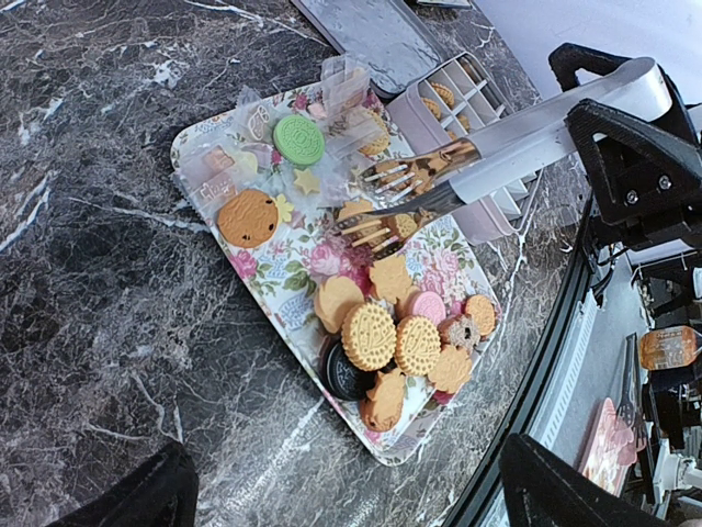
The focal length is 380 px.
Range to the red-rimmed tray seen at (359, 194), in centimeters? not found
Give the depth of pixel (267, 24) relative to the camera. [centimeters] 31.0 centimetres
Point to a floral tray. (320, 264)
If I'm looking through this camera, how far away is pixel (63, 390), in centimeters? 17.0 centimetres
